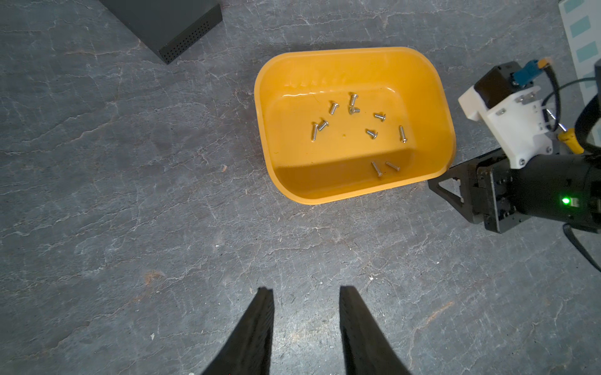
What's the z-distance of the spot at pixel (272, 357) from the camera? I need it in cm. around 25.0 centimeters
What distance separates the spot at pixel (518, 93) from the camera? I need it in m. around 0.194 meters
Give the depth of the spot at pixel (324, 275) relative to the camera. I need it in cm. around 27.7 centimeters
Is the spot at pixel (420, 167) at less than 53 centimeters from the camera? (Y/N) Y
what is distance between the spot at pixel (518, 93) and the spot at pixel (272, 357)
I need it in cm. around 36.6 centimeters
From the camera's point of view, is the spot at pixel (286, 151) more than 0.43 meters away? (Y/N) N
